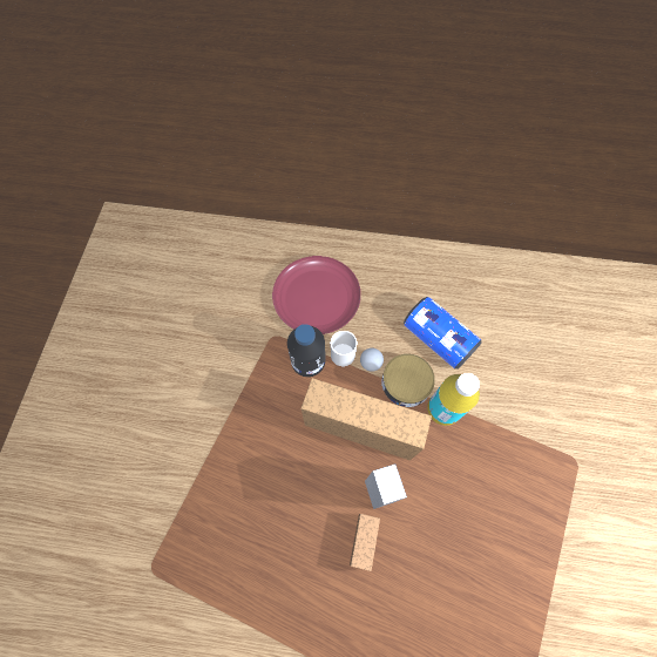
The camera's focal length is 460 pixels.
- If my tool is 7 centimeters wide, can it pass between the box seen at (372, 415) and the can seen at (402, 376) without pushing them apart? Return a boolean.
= false
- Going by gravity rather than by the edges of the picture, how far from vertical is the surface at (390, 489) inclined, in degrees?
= 90
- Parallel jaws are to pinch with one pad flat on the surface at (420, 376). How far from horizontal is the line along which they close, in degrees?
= 90
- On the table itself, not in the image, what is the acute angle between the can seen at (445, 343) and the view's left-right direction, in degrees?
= 45
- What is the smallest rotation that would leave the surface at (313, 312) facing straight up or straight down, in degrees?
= 0
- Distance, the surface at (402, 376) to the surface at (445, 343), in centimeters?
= 9
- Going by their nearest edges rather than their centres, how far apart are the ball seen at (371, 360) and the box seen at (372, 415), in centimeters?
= 7
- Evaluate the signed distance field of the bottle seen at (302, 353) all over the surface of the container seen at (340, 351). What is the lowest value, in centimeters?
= 1
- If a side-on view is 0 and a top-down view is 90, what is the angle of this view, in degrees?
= 66
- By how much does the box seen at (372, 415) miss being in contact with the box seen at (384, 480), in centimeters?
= 4
